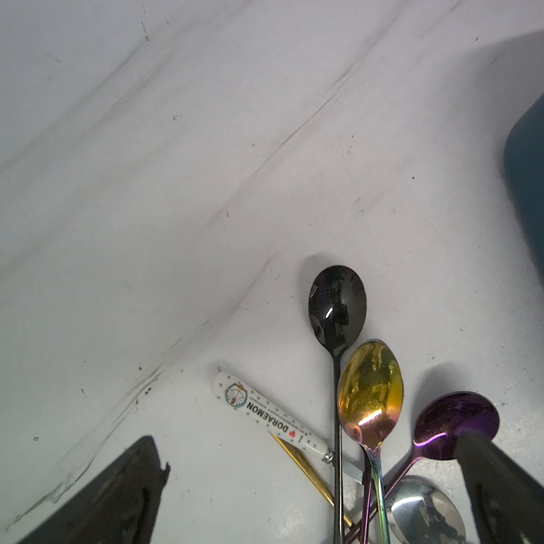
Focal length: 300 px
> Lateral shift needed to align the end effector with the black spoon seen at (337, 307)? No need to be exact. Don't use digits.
right: two centimetres
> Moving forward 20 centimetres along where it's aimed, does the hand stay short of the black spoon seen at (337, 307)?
no
